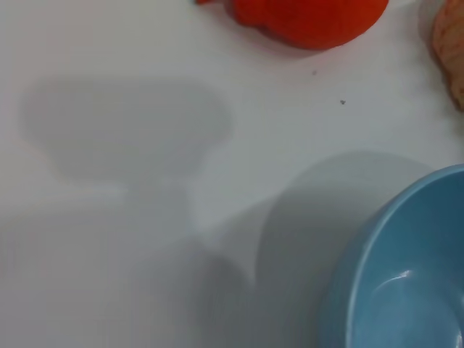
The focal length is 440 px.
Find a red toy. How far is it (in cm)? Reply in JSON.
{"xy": [312, 25], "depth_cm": 22.7}
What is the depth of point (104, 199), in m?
0.215
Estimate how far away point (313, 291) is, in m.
0.225
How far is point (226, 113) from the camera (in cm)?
24.1
